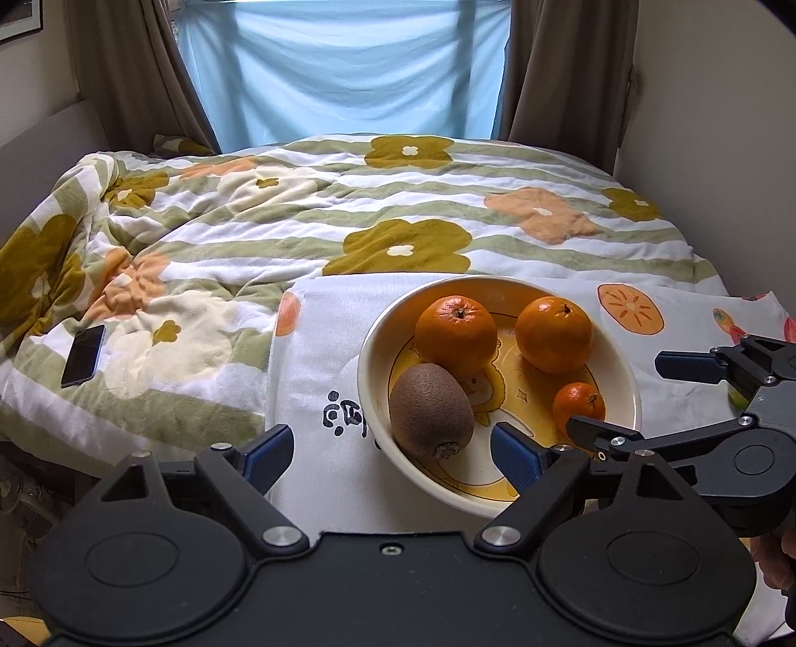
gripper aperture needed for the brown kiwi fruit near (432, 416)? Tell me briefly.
0.047 metres, roughly.

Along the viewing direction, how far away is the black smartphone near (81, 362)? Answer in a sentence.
The black smartphone near (81, 362) sits about 0.486 metres away.

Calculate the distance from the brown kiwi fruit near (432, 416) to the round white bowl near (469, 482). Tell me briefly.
Somewhere around 0.051 metres.

